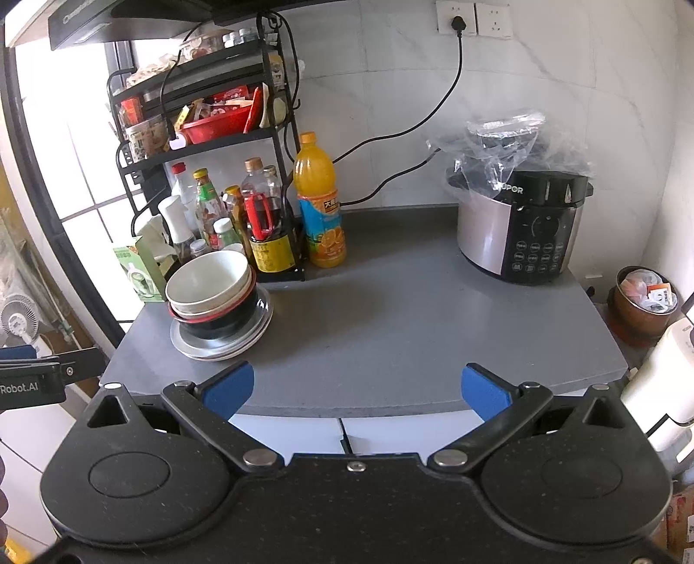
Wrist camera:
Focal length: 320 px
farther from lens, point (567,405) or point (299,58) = point (299,58)
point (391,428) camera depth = 19.5 inches
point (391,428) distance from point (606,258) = 38.2 inches
